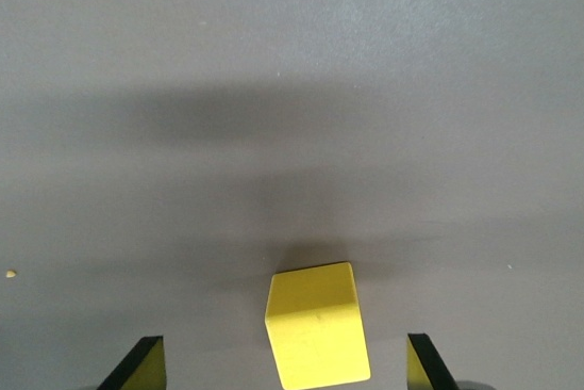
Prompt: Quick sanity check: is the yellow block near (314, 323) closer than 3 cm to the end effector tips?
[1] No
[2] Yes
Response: 1

